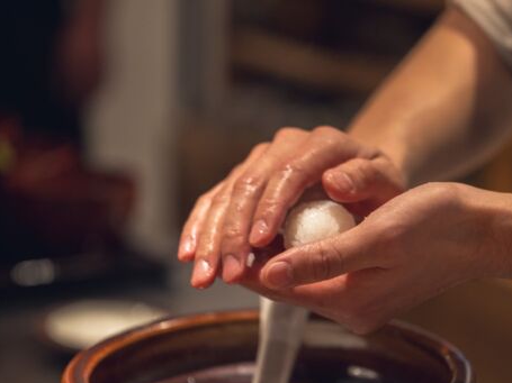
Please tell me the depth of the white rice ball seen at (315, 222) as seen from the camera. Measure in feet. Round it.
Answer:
Approximately 3 ft.
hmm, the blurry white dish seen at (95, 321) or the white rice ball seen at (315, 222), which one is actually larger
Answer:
The blurry white dish.
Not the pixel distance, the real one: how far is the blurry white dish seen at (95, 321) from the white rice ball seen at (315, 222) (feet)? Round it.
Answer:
Approximately 2 ft.
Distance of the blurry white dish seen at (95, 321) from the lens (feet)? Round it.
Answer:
Approximately 6 ft.
